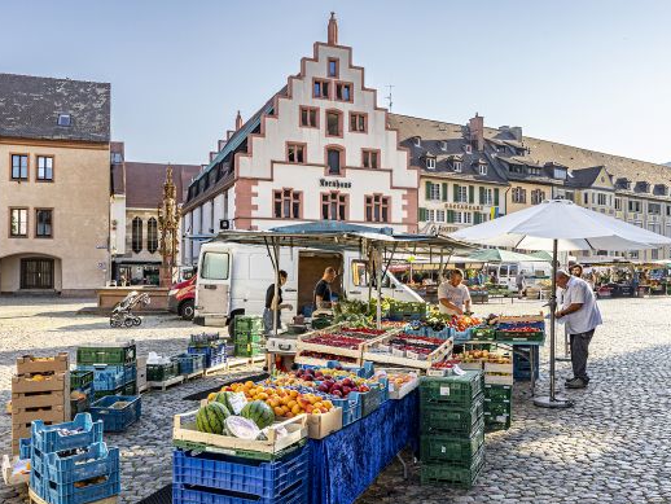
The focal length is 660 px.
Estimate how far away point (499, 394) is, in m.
8.078
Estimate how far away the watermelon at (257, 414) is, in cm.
488.3
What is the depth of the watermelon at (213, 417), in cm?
466.0
